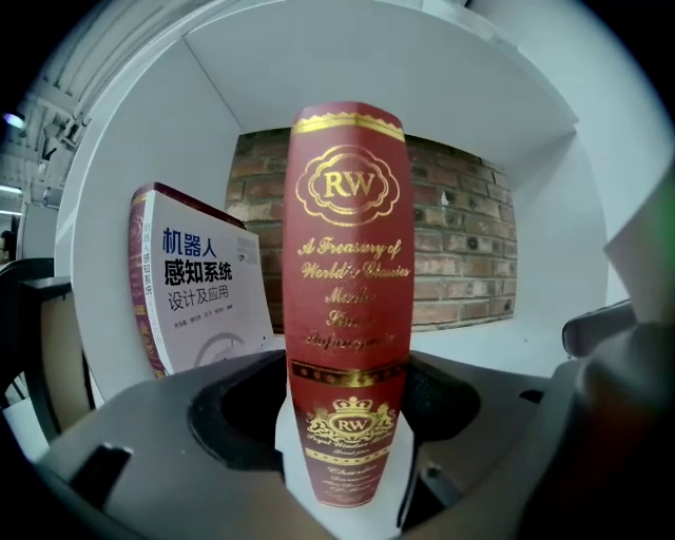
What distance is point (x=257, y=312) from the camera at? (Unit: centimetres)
About 22.9 centimetres
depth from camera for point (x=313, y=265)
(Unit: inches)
About 1.9 inches
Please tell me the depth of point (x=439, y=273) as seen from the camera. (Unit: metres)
About 0.355 metres
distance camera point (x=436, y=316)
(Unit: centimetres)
About 35.8 centimetres
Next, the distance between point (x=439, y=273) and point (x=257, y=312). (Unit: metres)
About 0.399 metres
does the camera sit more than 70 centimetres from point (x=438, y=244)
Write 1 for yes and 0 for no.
0
